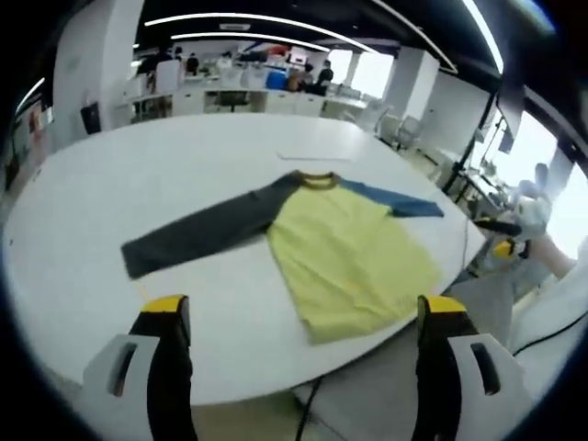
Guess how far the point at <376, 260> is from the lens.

37.5 cm

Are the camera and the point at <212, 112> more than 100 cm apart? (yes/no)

Yes

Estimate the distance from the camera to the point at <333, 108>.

341.3 cm

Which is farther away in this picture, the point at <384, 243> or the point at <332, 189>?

The point at <332, 189>

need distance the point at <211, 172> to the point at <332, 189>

33.7 cm

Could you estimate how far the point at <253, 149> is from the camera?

63.5 cm

